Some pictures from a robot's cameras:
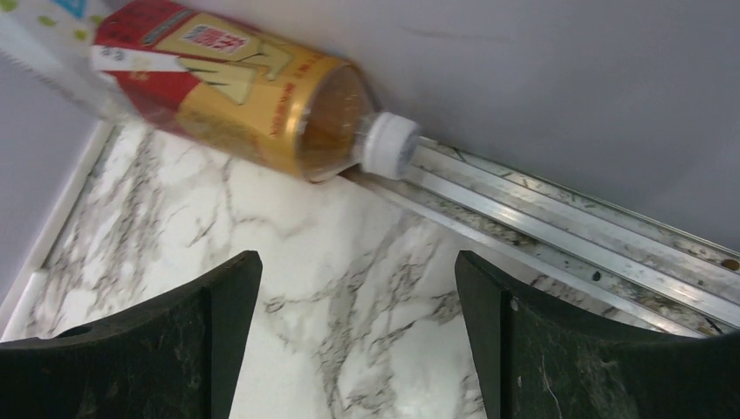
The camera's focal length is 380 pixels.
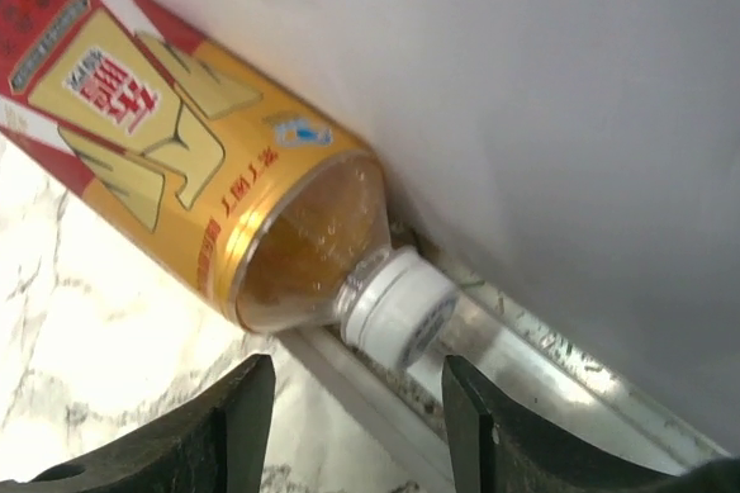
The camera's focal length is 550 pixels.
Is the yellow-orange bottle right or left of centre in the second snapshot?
left
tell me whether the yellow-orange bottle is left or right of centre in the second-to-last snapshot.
left
